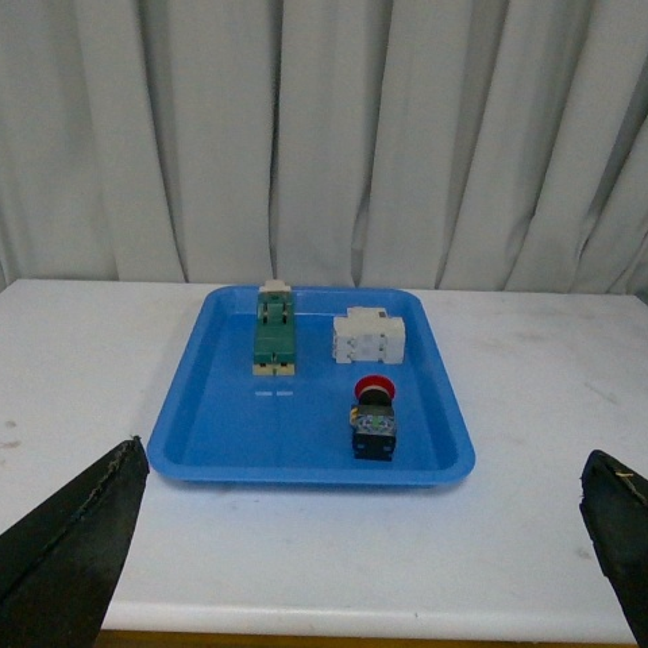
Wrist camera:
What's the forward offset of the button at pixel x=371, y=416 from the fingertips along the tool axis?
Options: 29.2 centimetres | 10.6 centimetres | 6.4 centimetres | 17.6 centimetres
29.2 centimetres
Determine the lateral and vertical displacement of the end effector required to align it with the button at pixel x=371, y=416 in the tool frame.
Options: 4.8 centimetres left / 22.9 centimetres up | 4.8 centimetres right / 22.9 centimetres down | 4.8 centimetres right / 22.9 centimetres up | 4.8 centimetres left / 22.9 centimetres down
4.8 centimetres right / 22.9 centimetres down
